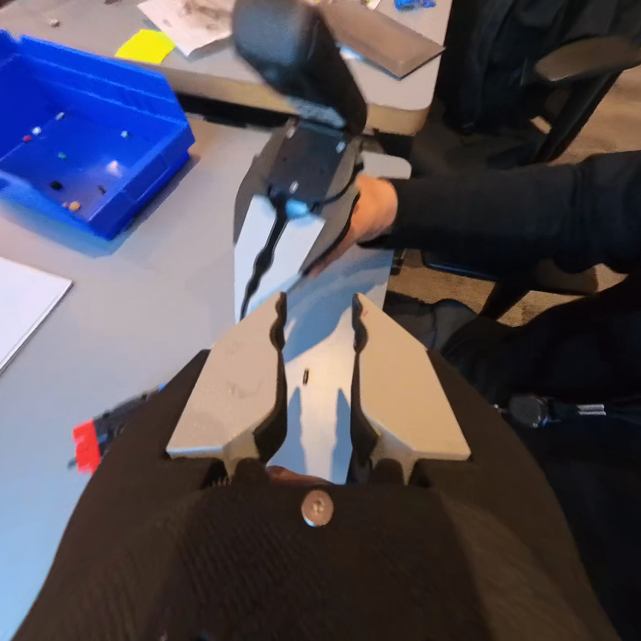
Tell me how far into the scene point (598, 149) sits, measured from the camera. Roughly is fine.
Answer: 145 cm
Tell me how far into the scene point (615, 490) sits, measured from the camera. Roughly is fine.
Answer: 18 cm
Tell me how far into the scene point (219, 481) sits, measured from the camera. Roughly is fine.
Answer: 6 cm
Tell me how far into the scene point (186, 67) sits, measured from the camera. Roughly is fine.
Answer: 40 cm
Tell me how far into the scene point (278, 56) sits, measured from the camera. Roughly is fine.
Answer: 12 cm
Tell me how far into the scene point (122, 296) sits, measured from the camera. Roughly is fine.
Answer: 33 cm
